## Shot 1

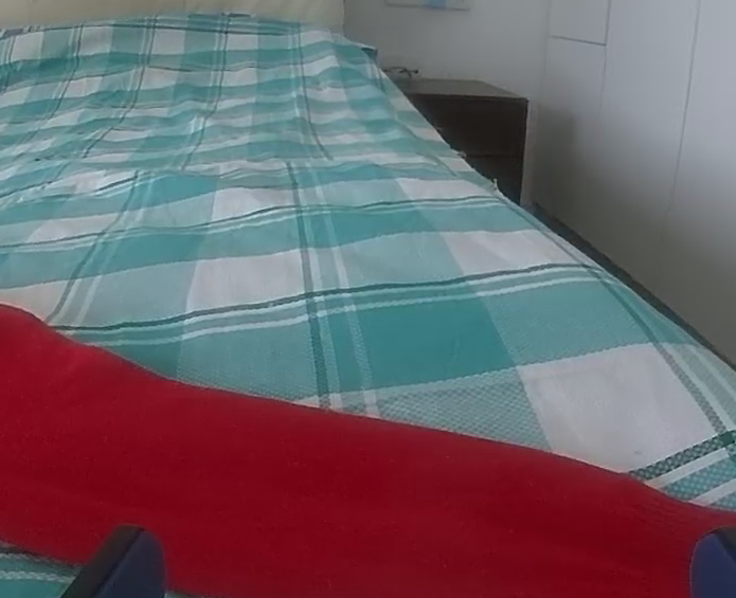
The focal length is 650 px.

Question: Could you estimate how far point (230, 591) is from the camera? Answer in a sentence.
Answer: The depth of point (230, 591) is 21.6 centimetres.

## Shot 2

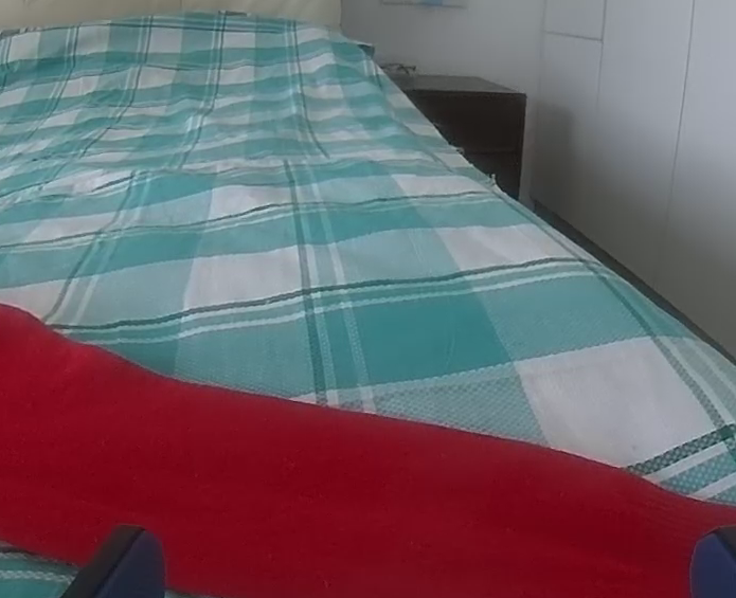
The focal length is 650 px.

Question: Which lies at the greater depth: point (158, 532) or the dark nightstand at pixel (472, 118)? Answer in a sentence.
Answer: Of point (158, 532) and the dark nightstand at pixel (472, 118), the one with the larger depth is the dark nightstand at pixel (472, 118).

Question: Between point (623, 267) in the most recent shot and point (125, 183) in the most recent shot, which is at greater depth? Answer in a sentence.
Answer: For point (623, 267) in the most recent shot versus point (125, 183) in the most recent shot, the deeper object is point (623, 267) in the most recent shot.

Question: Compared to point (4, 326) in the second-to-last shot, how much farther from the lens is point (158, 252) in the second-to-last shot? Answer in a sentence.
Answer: The depth of point (158, 252) in the second-to-last shot exceeds that of point (4, 326) in the second-to-last shot by 13.3 centimetres.

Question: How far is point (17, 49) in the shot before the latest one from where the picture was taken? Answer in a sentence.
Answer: Point (17, 49) in the shot before the latest one lies at roughly 131.2 centimetres from the camera.

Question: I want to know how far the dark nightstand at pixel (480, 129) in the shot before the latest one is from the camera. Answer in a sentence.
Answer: The camera's distance to the dark nightstand at pixel (480, 129) in the shot before the latest one comes out to 164.1 centimetres.

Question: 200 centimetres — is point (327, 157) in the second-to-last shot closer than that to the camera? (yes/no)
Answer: yes

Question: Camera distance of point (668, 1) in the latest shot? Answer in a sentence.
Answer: The distance from the camera to point (668, 1) in the latest shot is 125.3 centimetres.

